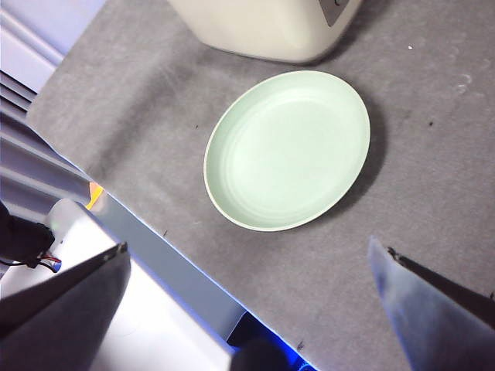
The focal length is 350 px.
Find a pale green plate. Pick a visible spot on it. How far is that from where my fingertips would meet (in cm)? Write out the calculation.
Where the fingertips would meet: pixel (253, 251), depth ≈ 13.4 cm
Pale green plate: pixel (288, 147), depth ≈ 39.9 cm
Forward = object depth − fingertip depth = 39.9 − 13.4 = 26.5 cm
Right of the fingertips ≈ 4.0 cm
Down from the fingertips ≈ -6.9 cm
Total distance = √(forward² + right² + down²) = √(26.5² + 4.0² + (-6.9)²) = 27.7 cm
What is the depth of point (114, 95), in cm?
61.1
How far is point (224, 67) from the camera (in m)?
0.507
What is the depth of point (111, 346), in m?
0.052
